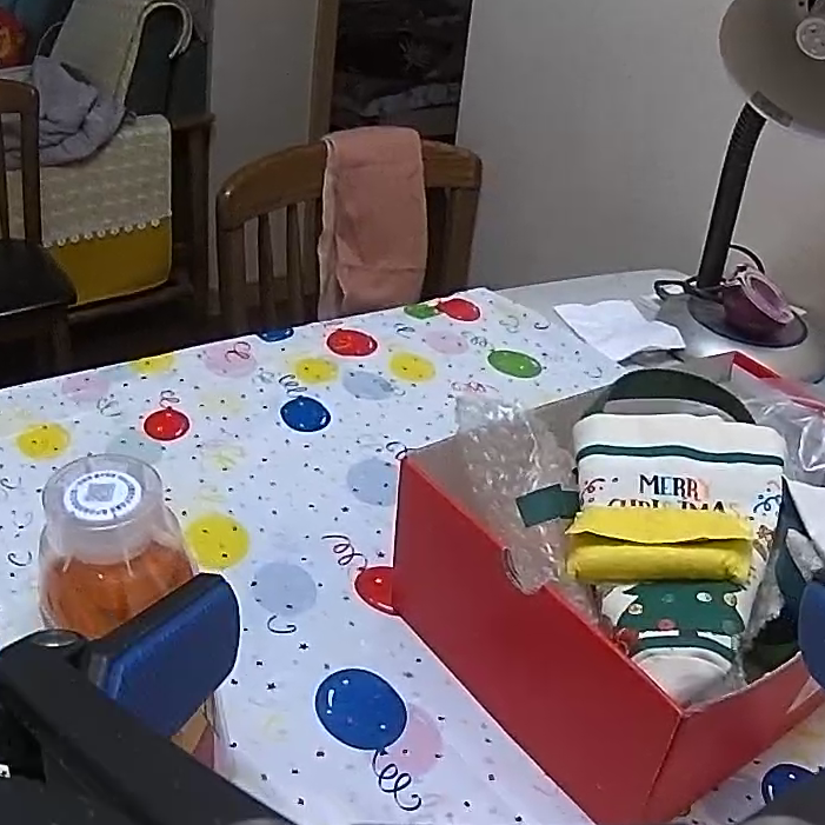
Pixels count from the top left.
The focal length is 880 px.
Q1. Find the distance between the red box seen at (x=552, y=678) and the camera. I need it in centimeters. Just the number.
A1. 37.6

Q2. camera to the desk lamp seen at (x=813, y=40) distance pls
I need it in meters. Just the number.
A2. 0.584

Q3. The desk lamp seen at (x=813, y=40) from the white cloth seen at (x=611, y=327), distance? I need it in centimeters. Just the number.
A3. 34.3

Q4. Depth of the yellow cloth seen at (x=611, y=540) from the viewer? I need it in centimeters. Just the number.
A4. 40.3

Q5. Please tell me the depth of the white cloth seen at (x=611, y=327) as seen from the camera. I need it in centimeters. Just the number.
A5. 83.3

